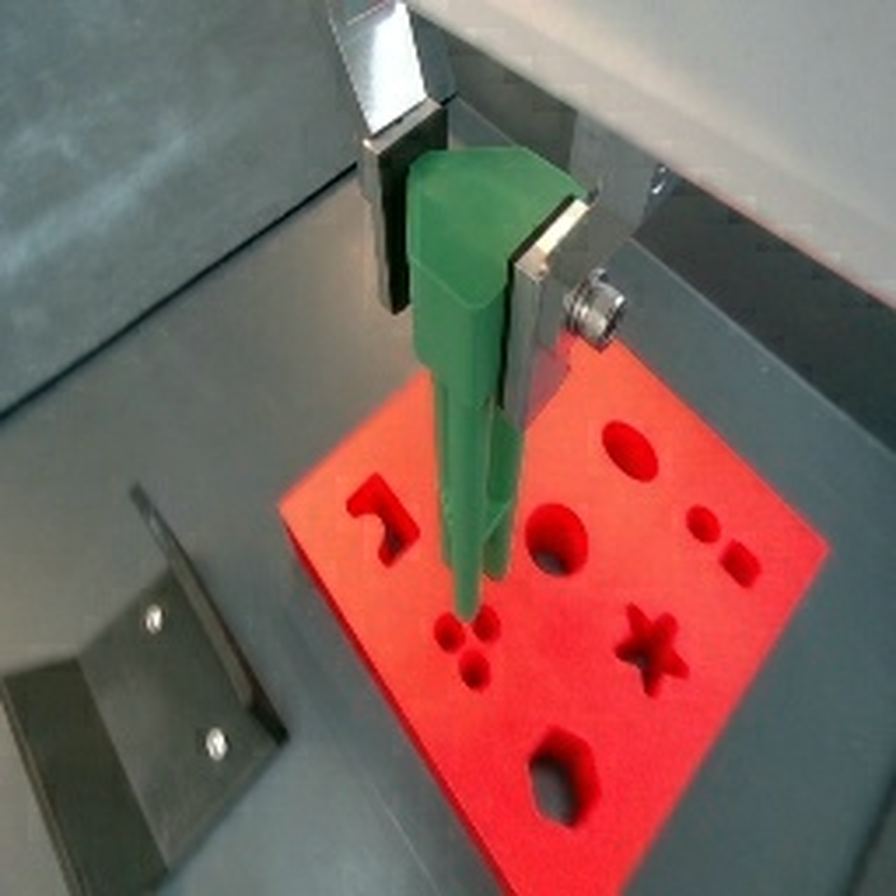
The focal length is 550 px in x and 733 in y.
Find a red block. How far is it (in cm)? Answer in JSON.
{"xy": [656, 575], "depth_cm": 30.3}
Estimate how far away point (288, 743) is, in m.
0.315
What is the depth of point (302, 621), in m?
0.344
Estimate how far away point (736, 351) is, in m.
0.433
